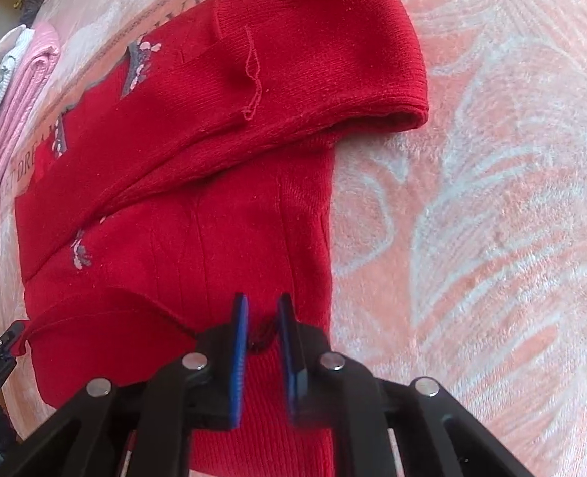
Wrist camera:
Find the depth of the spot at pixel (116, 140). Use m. 0.217 m.
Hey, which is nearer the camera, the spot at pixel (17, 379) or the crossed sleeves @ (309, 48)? The crossed sleeves @ (309, 48).
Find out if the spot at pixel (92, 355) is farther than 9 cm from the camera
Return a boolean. True
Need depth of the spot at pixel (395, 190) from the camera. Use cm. 14.5 cm.
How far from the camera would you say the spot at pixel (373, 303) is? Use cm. 14.6 cm.
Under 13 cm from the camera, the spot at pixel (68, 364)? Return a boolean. False
